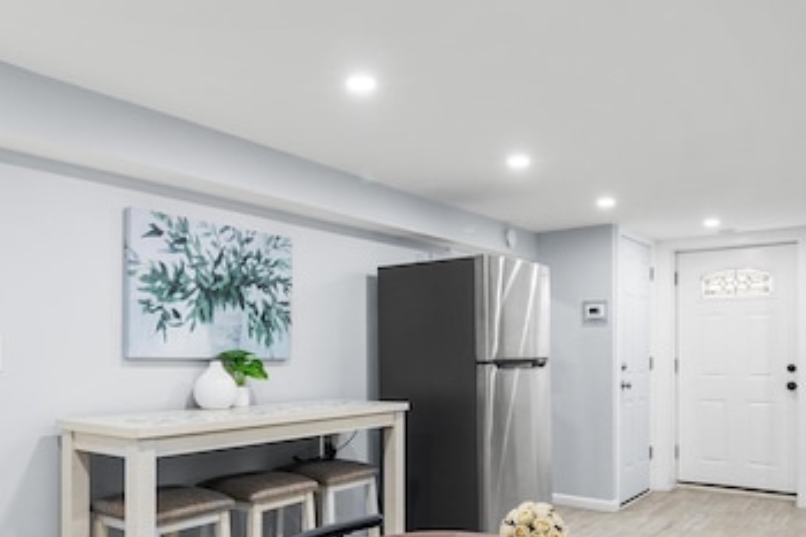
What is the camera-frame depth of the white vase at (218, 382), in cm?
315.0
